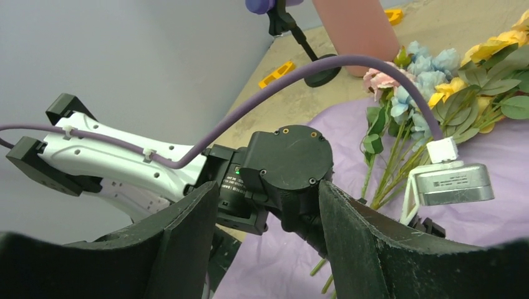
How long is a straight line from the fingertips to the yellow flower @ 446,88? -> Approximately 41.2 centimeters
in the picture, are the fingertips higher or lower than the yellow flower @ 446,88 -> Lower
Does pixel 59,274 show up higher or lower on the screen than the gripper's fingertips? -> Lower
